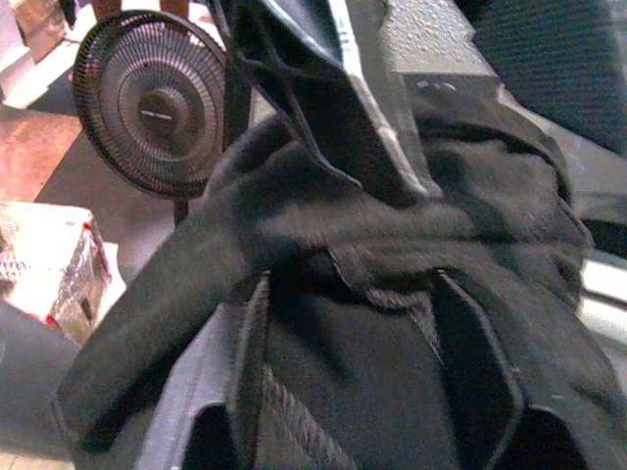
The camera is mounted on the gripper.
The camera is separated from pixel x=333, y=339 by 103 mm.
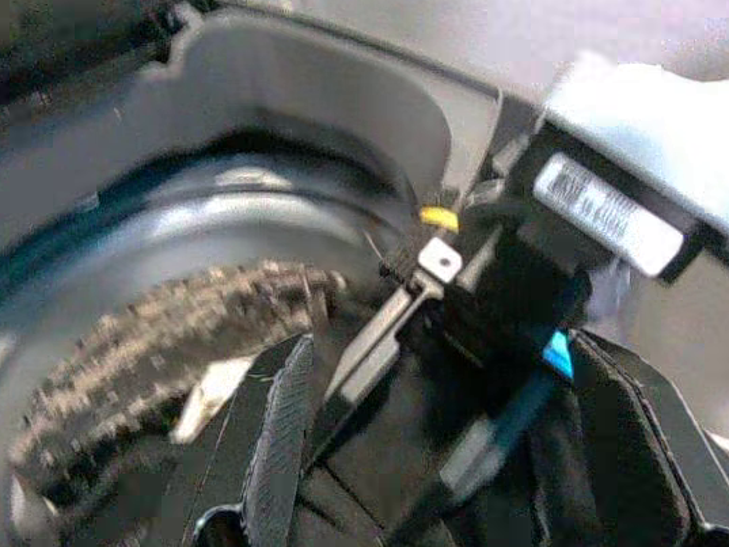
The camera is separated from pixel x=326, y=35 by 401 mm.
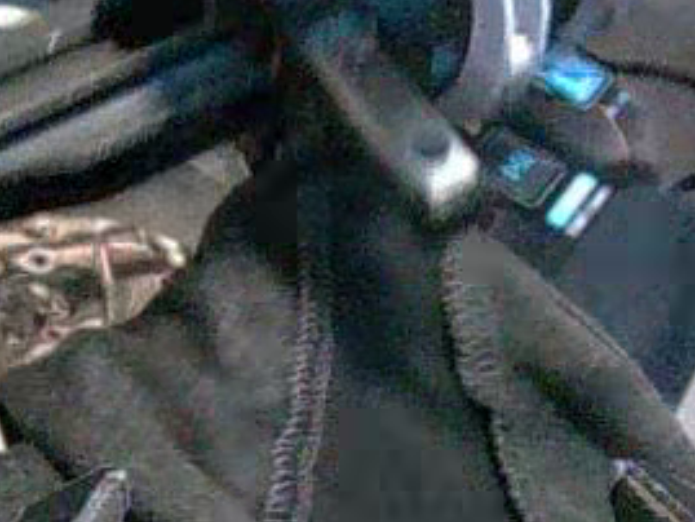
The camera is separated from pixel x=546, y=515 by 173 mm.
